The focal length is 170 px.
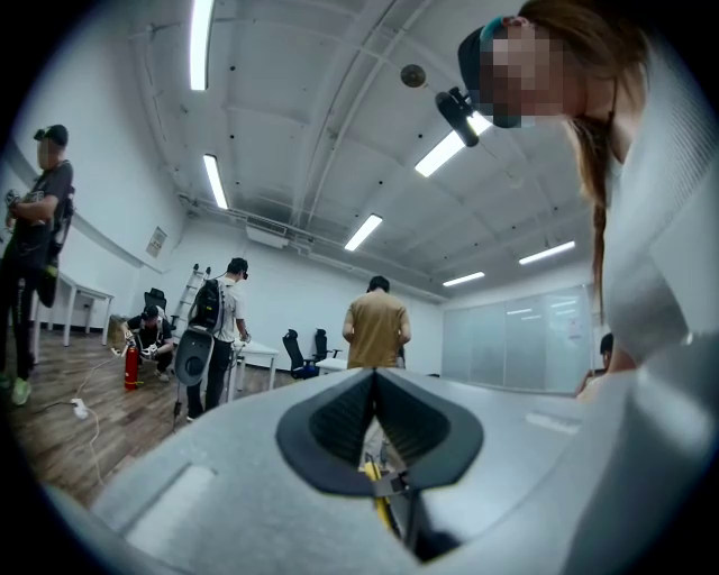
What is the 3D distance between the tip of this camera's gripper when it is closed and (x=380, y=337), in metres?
1.12

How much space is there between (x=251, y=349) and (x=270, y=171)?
2586 millimetres

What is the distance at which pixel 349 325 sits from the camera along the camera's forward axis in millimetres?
1240

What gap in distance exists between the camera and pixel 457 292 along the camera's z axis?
4.93 metres

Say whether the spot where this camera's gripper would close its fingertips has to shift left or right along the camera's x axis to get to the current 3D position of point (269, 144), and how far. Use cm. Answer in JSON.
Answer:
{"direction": "left", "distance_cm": 131.6}

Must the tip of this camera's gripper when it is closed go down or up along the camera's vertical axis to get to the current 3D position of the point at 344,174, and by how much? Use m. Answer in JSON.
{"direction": "up", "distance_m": 1.799}

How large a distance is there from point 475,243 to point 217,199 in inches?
204.82

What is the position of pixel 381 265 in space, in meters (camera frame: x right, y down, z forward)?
(0.436, -0.505, 4.281)

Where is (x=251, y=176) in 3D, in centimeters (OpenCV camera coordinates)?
(-189.1, -181.6, 222.9)

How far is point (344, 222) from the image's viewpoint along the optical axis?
3.51 metres

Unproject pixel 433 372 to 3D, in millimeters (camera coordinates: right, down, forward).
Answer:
(2070, 2631, 4572)

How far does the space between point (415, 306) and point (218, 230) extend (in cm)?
532.0

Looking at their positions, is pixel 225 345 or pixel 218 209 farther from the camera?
pixel 218 209

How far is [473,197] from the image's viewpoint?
7.991 feet

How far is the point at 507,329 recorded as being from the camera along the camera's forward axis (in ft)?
11.04

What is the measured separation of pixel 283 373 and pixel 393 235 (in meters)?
3.79

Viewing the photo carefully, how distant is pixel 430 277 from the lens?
175.87 inches

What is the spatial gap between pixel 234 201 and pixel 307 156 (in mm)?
2018

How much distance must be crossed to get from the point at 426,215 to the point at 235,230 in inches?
159.86

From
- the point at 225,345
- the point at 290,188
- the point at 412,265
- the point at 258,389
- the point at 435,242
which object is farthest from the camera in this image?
the point at 412,265

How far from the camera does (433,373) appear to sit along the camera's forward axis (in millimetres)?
4561

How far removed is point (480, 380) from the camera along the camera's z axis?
3.56m

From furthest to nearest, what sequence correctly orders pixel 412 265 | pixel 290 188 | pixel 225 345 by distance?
1. pixel 412 265
2. pixel 290 188
3. pixel 225 345

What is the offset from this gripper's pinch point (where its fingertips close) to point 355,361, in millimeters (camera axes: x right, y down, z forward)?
(-72, 502, 1064)

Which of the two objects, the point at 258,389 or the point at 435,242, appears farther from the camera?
the point at 435,242

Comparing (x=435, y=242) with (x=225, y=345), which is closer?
(x=225, y=345)

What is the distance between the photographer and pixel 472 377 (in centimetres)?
375.0
